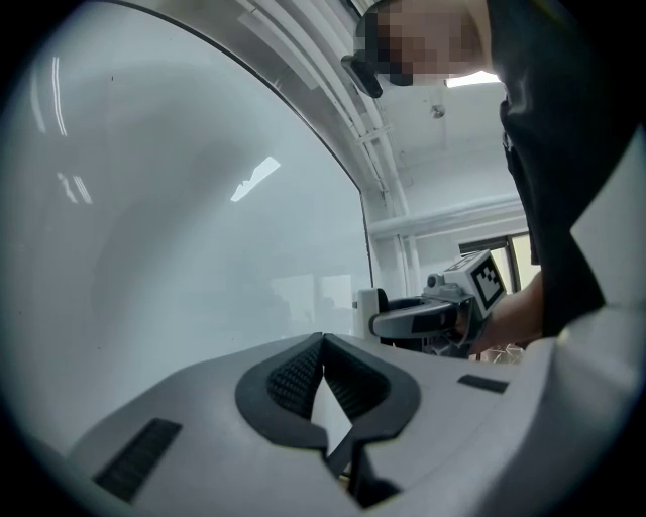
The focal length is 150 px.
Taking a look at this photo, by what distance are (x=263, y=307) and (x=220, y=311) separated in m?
0.059

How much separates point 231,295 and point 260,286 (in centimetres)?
4.2

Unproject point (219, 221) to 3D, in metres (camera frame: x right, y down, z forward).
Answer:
(-0.120, -0.043, 0.155)

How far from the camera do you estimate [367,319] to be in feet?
0.536

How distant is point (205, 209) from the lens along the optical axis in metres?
0.141

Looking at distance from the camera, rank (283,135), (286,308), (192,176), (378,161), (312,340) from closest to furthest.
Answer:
(312,340), (192,176), (286,308), (283,135), (378,161)

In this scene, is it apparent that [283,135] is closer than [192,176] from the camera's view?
No

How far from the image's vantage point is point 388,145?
142.7 centimetres

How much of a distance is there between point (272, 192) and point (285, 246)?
9.2cm

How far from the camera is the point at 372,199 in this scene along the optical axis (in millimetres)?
2264

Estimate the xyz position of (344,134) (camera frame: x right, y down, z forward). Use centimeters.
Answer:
(28.8, -164.5, 168.2)

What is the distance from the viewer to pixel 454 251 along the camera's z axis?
1.730 metres

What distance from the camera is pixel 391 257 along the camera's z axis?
217.3 centimetres

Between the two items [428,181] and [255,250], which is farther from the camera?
[428,181]

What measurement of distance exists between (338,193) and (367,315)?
0.398 meters

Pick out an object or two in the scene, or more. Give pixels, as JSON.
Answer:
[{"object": "ceiling strip light", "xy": [472, 79]}]

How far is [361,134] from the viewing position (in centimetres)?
130.0

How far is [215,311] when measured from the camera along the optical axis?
13.9 cm
